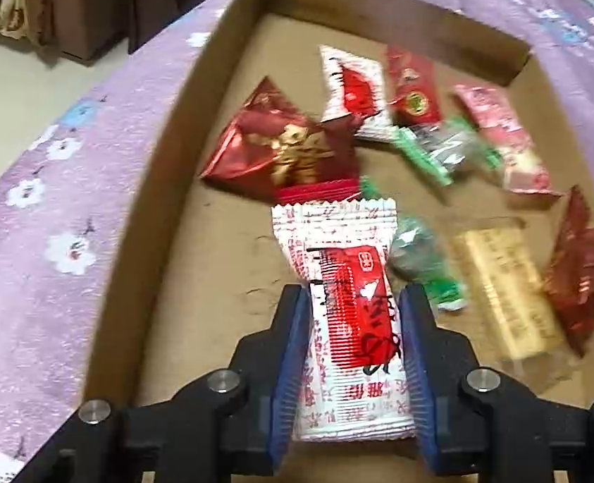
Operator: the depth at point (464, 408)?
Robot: Point (464, 408) sits about 2.9 inches away.
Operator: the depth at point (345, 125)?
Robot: Point (345, 125) sits about 7.1 inches away.
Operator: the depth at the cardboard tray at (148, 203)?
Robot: The cardboard tray at (148, 203) sits about 5.5 inches away.
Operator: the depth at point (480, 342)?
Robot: Point (480, 342) sits about 6.6 inches away.
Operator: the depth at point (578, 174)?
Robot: Point (578, 174) sits about 8.0 inches away.
